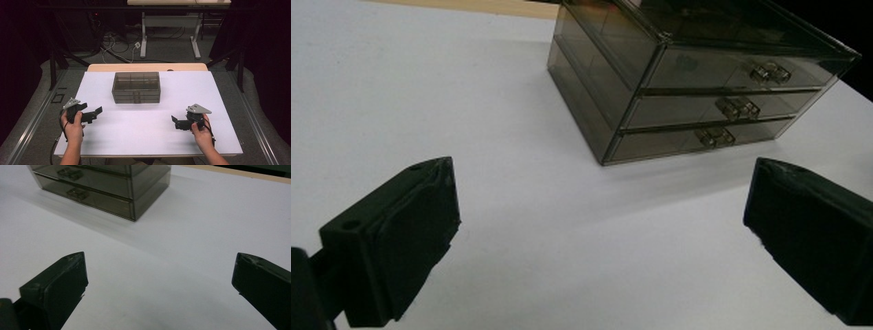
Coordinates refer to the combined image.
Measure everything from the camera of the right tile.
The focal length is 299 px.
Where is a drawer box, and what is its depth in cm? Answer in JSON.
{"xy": [674, 82], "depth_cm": 19.1}
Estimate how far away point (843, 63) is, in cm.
26.2
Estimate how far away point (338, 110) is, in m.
0.199
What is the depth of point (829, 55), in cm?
24.3
